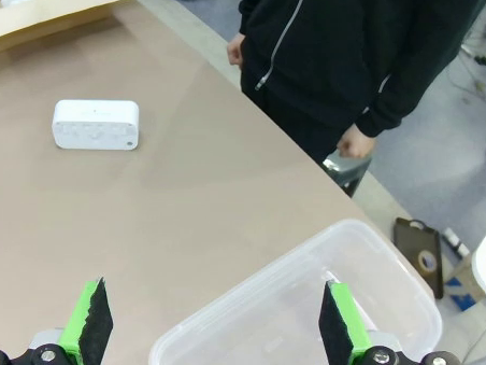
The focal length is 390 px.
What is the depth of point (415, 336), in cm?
43.6
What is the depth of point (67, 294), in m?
0.48
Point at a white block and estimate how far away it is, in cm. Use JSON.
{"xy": [95, 125], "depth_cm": 58.1}
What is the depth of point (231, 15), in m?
2.65
